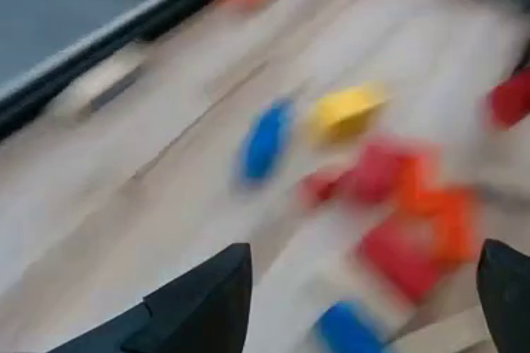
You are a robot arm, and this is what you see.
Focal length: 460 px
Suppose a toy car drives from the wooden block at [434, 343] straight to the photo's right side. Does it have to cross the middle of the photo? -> no
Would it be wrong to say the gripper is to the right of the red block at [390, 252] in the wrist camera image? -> yes
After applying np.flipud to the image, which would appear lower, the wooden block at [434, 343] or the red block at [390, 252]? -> the red block
